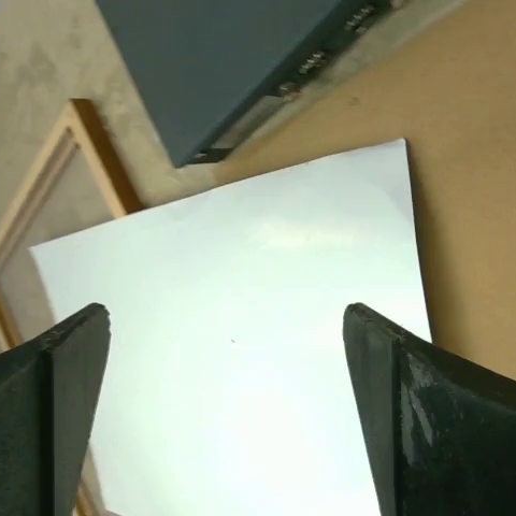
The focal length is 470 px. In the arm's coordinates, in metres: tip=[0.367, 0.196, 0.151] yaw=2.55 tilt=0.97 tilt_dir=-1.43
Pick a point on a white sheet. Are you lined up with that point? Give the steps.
White sheet: at (227, 273)
Spot straight below the gripper: (402, 254)
Error right in the picture: about -0.120 m
Error up in the picture: about -0.030 m
Picture right, in the arm's axes = (cos(yaw), sin(yaw)) = (cos(2.55), sin(2.55)) = (-0.830, 0.558)
Picture up, in the arm's axes = (-sin(yaw), cos(yaw)) = (-0.558, -0.830)
Move = error right * picture right + error up * picture up = -0.120 * (-0.830, 0.558) + (-0.030) * (-0.558, -0.830) = (0.116, -0.042) m
New position = tip + move = (0.367, 0.196) + (0.116, -0.042) = (0.483, 0.154) m
Distance to move = sqrt(0.116^2 + (-0.042)^2) = 0.123 m
Lined up (within 0.02 m)? 0.123 >= 0.02, so no
